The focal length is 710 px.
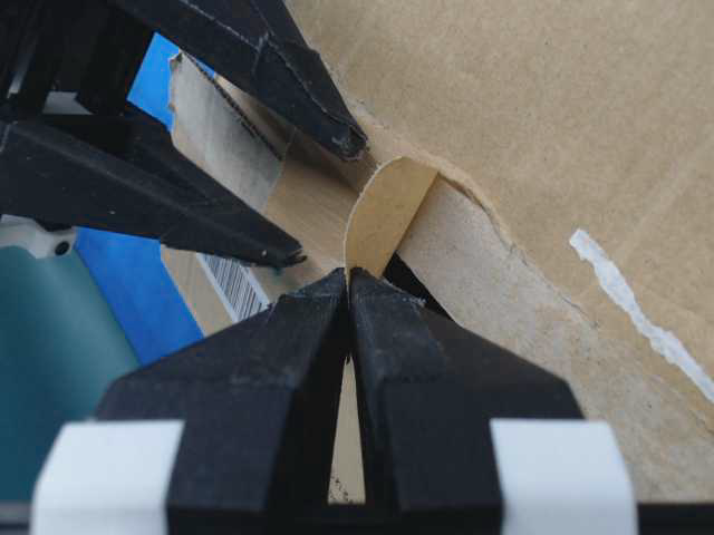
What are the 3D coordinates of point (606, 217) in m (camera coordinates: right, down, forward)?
(0.052, -0.009, 0.141)

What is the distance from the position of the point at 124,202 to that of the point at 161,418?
92 millimetres

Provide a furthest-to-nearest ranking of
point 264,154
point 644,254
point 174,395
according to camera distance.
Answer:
1. point 264,154
2. point 644,254
3. point 174,395

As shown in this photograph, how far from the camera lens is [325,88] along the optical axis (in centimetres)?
15.1

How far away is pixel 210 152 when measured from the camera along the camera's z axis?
253 millimetres

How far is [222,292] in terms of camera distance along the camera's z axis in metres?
0.27

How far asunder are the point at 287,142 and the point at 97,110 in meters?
0.06

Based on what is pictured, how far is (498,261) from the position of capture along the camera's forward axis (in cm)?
16.0

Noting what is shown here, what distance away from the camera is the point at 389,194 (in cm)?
17.3

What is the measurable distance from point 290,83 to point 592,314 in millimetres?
77

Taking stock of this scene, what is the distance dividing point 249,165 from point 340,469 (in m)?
0.10

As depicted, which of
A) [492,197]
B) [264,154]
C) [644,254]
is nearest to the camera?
[644,254]

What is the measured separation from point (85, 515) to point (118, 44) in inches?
5.58

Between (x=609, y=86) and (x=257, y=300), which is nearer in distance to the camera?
(x=609, y=86)

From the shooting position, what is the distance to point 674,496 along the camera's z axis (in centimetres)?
12.9

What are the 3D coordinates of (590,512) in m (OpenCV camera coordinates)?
(0.021, 0.022, 0.062)

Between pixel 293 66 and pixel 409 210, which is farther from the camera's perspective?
pixel 409 210

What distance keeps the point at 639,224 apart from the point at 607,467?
82mm

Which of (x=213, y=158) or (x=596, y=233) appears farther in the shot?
(x=213, y=158)

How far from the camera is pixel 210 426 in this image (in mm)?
68

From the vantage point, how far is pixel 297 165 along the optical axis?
0.21m

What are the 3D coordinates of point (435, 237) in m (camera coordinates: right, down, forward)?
(0.022, -0.006, 0.174)

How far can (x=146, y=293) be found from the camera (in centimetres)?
58.6
